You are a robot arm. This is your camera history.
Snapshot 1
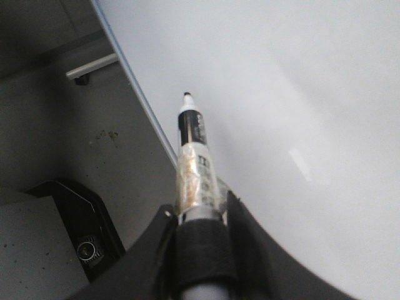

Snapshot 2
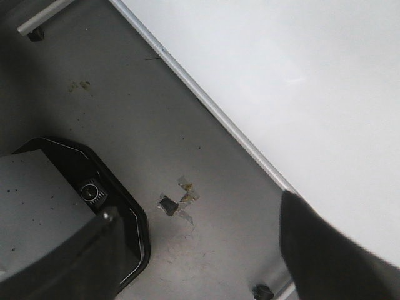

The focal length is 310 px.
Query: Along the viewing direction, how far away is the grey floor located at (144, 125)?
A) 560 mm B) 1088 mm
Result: B)
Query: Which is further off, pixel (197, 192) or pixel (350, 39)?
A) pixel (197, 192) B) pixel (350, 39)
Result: A)
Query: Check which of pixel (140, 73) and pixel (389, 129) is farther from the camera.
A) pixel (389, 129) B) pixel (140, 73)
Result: B)
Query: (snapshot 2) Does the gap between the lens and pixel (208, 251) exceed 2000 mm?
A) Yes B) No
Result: B)
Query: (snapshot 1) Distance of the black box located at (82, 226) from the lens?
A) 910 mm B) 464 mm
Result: A)
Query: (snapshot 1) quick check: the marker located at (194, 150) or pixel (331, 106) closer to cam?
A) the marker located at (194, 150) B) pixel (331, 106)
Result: A)
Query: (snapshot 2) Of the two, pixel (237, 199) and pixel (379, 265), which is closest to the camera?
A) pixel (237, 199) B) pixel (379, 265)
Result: B)
